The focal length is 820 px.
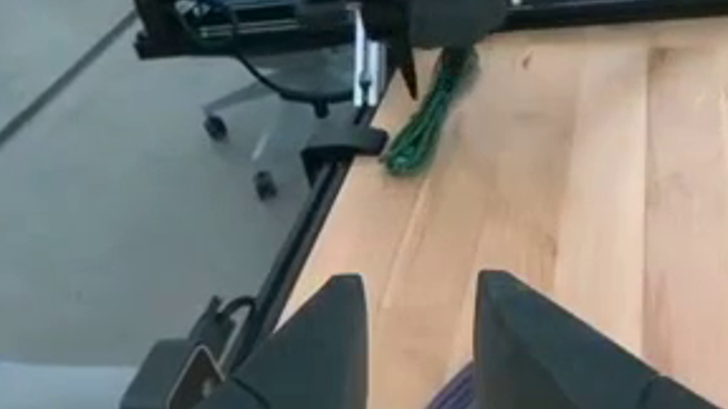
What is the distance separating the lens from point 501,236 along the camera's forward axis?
48.9cm

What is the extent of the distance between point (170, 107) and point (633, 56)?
6.824ft

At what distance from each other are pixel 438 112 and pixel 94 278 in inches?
58.26

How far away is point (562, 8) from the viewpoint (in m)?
0.67

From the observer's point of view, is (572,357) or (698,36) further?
(698,36)

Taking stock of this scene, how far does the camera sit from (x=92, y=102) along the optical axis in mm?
2686

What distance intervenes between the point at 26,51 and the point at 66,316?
69.32 inches

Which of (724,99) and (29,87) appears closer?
(724,99)

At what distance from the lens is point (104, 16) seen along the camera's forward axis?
332.0 cm

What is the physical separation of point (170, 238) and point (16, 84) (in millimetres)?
1378

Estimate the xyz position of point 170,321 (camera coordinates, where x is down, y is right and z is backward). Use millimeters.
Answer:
(244, -406, -1719)

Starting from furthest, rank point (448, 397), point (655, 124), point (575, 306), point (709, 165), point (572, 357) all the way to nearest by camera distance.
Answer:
1. point (655, 124)
2. point (709, 165)
3. point (575, 306)
4. point (448, 397)
5. point (572, 357)

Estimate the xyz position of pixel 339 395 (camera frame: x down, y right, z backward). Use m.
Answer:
(0.017, -0.002, -0.074)

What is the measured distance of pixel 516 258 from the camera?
0.47 m

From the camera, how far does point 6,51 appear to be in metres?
3.23

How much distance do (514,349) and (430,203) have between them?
0.44 metres

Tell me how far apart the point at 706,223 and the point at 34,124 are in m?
2.53

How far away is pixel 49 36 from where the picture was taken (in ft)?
10.70

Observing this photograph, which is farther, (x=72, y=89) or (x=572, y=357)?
(x=72, y=89)

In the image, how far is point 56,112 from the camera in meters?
2.67

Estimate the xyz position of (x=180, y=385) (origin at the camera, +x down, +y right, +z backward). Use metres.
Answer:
(0.083, -0.084, -0.378)

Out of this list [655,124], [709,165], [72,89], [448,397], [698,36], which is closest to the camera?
[448,397]

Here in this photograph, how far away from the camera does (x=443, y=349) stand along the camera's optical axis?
429 mm
